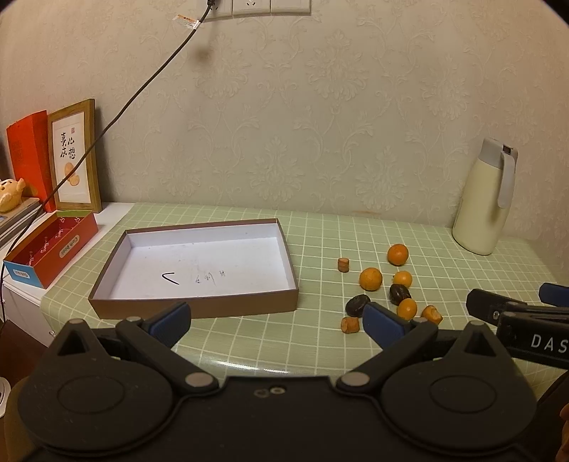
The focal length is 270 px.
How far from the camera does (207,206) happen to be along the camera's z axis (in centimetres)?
67.3

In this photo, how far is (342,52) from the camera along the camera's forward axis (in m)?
0.46

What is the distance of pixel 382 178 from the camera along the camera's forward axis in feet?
1.99

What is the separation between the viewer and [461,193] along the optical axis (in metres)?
0.58

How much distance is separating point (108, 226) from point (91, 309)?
309mm

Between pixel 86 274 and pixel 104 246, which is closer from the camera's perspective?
pixel 86 274

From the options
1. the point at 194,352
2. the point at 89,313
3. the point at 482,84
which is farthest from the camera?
the point at 482,84

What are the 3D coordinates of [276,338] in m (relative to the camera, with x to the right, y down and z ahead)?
(-0.005, 0.134, 0.347)

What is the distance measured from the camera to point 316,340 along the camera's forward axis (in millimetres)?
344

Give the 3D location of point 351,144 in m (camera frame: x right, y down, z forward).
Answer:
(0.168, -0.225, 0.574)

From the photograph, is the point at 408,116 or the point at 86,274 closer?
the point at 86,274

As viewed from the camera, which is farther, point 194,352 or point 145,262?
point 145,262

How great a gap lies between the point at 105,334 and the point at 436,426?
10.9 centimetres

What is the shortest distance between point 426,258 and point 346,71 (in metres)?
0.45

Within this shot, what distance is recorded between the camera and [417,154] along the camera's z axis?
0.56 m

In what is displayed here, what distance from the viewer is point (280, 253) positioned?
1.675 feet

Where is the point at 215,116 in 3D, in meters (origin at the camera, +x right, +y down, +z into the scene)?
(-0.156, -0.300, 0.578)

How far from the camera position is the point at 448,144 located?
1.720 ft

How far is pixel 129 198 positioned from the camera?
730 millimetres

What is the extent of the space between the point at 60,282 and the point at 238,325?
15.71 inches

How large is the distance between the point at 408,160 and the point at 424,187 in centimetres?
8.6

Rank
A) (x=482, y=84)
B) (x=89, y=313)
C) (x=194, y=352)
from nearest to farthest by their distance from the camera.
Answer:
(x=194, y=352)
(x=89, y=313)
(x=482, y=84)

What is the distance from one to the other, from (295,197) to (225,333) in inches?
16.29
